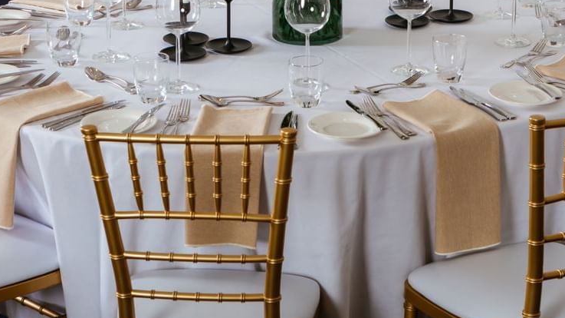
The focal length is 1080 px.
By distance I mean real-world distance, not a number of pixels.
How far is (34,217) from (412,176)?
2.97 ft

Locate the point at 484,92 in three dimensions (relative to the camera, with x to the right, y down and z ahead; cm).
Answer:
(48, -16, 256)

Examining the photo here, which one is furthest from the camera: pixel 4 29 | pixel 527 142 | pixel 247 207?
pixel 4 29

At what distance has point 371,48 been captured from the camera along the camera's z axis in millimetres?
2862

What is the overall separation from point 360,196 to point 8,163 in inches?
30.8

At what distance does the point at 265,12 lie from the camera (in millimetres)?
3175

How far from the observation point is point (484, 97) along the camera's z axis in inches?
99.5

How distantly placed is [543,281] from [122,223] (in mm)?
908

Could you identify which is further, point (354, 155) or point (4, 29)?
point (4, 29)

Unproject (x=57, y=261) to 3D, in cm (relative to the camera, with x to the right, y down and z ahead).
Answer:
(-51, 23, 244)

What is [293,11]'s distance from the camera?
2546mm

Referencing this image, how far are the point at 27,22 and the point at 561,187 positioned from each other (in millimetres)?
1538

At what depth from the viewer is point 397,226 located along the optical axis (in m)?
2.36

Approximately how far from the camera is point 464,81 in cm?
264

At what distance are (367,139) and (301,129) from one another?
0.15 meters

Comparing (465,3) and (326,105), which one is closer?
(326,105)

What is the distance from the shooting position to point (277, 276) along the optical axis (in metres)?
2.07

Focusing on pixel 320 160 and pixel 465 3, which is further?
pixel 465 3

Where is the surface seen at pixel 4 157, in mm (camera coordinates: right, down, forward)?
(-616, -3, 2405)

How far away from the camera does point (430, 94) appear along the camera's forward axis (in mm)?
2518

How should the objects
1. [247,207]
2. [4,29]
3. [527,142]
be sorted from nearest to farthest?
[247,207], [527,142], [4,29]

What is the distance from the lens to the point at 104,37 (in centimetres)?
298

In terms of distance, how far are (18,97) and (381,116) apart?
2.76 feet
